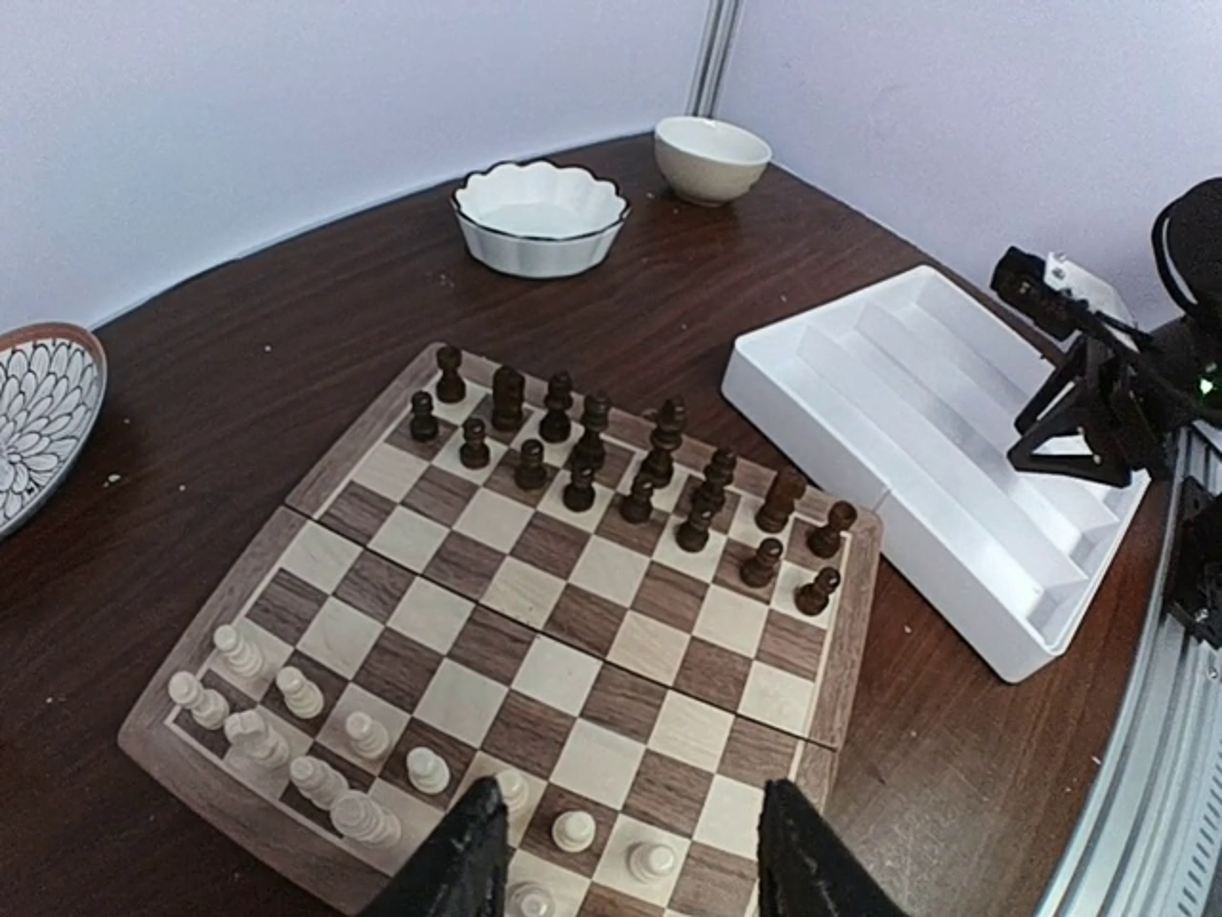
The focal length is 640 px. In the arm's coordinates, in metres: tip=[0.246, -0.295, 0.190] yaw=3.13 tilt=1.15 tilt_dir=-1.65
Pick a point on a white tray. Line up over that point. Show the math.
White tray: at (863, 425)
Spot straight below the gripper: (571, 885)
Gap right in the picture ≈ 0.182 m
Gap up in the picture ≈ 0.282 m
Picture right, in the arm's axes = (cos(yaw), sin(yaw)) = (cos(3.13), sin(3.13)) = (-1.000, 0.012)
Picture up, in the arm's axes = (-sin(yaw), cos(yaw)) = (-0.012, -1.000)
Move = gap right × picture right + gap up × picture up = 0.182 × (-1.000, 0.012) + 0.282 × (-0.012, -1.000) = (-0.185, -0.280) m
Goal = tip + move = (0.246, -0.295) + (-0.185, -0.280) = (0.061, -0.575) m
Distance to move = √((-0.185)² + (-0.280)²) = 0.336 m
Lined up to begin with (within 0.02 m)? 0.336 ≥ 0.02, so no
